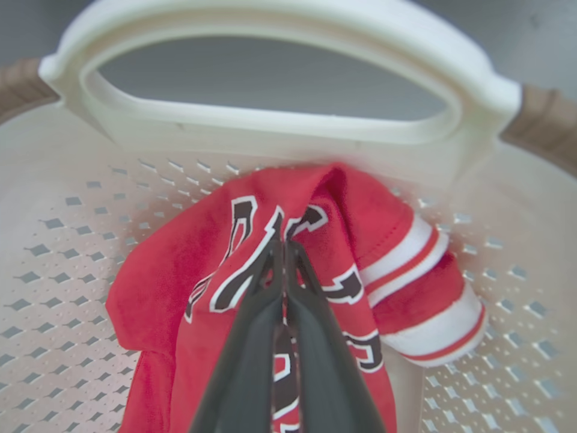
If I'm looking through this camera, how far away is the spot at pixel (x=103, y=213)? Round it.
~0.14m
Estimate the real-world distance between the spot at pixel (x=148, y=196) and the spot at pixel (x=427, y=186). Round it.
~0.12m
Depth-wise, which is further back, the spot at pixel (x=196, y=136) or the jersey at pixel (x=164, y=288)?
the jersey at pixel (x=164, y=288)
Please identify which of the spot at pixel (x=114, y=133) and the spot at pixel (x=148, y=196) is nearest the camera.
the spot at pixel (x=114, y=133)
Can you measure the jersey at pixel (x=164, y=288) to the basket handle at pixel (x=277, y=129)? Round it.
~0.11m
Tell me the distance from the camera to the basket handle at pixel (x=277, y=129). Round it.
~0.09m
